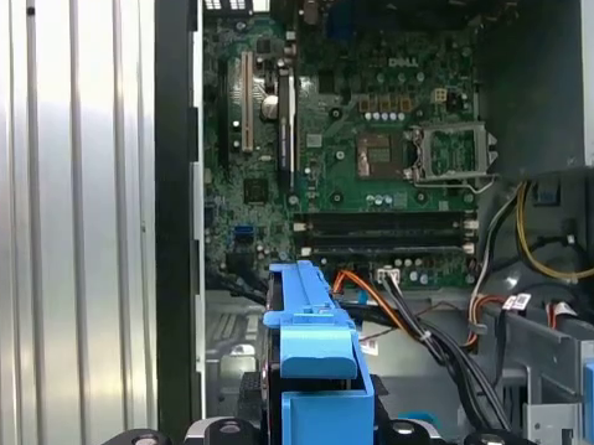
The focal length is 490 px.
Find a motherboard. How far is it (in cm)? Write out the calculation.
Pixel: (346, 148)
Edge pixels: (335, 269), (349, 38)
Size in pixels = sqrt((349 - 335)^2 + (269 - 38)^2) = 231 px
Real size: about 20.6 cm
Distance = focal length * real size / size in pixels = 490 * 20.6 / 231 = 43.7 cm
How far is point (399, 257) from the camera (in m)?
0.428
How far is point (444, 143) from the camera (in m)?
0.438
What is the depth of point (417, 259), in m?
0.429
